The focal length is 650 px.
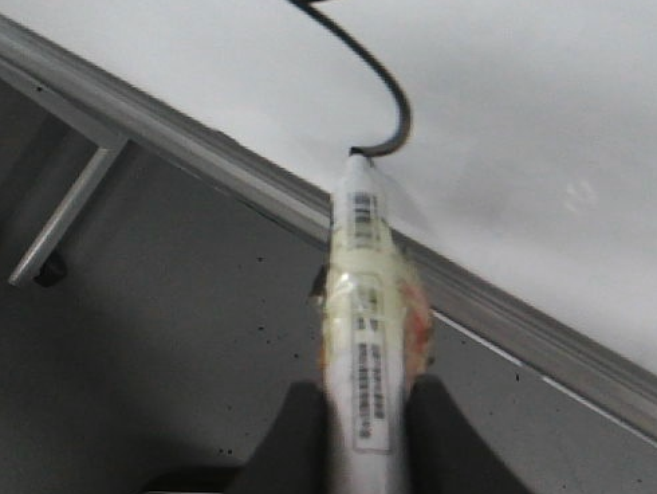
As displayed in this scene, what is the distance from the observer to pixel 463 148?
0.162 m

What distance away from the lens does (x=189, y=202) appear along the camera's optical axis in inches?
46.13

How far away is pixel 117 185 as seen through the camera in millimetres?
1213

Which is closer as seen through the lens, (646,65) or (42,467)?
(646,65)

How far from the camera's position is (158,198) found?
118.8 centimetres

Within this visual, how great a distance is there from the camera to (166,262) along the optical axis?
115.6cm

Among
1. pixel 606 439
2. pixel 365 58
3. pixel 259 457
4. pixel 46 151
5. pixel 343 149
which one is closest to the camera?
pixel 259 457

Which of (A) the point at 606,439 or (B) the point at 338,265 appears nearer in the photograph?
(B) the point at 338,265

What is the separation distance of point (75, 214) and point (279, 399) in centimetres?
49.5

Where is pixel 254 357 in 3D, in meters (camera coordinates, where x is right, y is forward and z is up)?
(-0.120, 1.075, -0.180)

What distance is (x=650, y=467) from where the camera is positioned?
2.937 feet

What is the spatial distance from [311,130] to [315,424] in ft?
0.370

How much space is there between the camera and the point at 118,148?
119.1 centimetres

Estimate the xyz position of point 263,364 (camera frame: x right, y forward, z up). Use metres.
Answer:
(-0.104, 1.067, -0.189)

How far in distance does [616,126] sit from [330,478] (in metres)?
0.092

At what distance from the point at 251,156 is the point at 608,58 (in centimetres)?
12.1

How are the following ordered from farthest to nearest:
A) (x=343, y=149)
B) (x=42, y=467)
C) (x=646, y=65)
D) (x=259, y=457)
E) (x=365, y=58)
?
(x=42, y=467)
(x=343, y=149)
(x=365, y=58)
(x=646, y=65)
(x=259, y=457)

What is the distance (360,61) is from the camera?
16.5 cm

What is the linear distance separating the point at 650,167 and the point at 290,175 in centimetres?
11.1

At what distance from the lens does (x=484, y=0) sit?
13.5 cm

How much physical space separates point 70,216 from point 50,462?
1.350 ft

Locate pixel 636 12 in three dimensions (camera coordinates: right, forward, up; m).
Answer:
(0.057, 0.119, 0.043)

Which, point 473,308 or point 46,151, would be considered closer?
point 473,308
